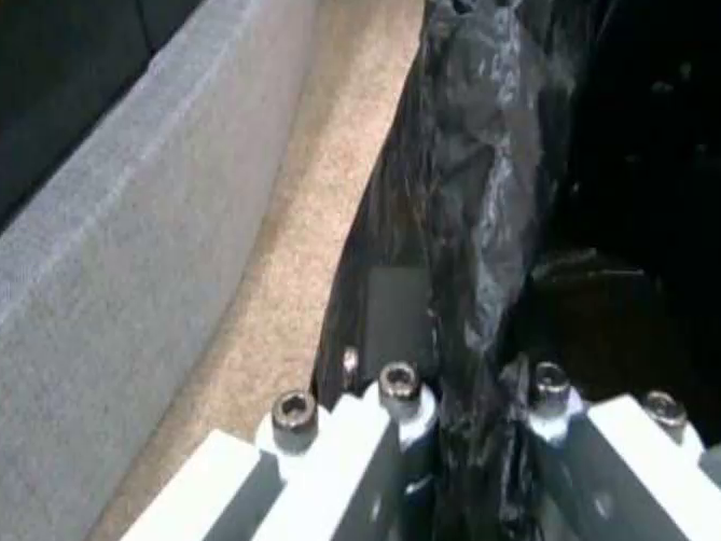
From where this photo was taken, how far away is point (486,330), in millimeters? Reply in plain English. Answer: Estimated at 94 mm.
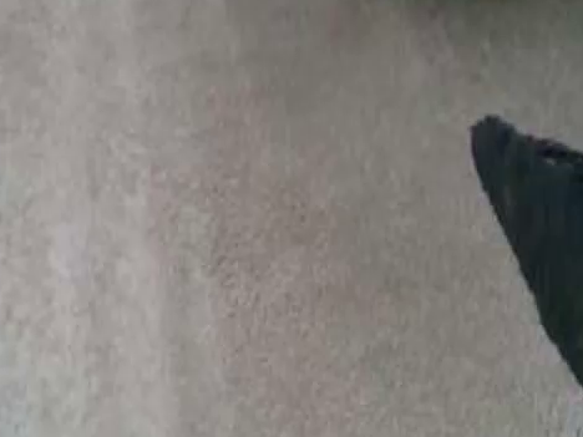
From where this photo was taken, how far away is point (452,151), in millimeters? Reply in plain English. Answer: Estimated at 451 mm.
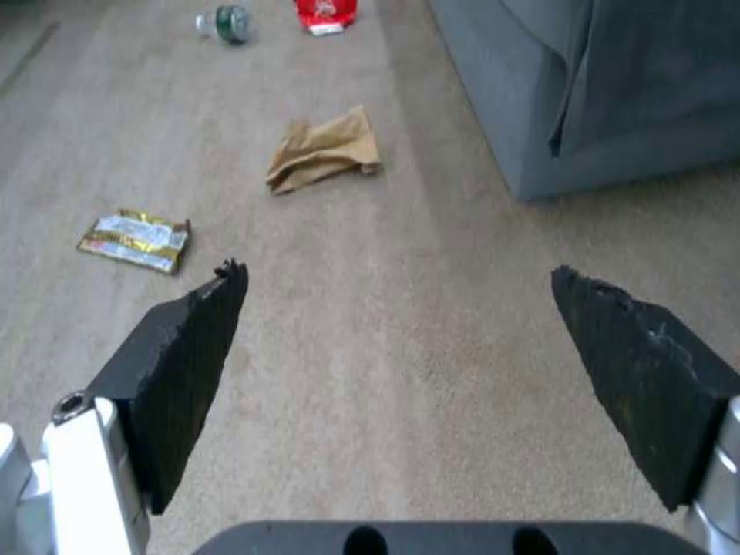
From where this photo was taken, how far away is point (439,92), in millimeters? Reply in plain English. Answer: Estimated at 708 mm.
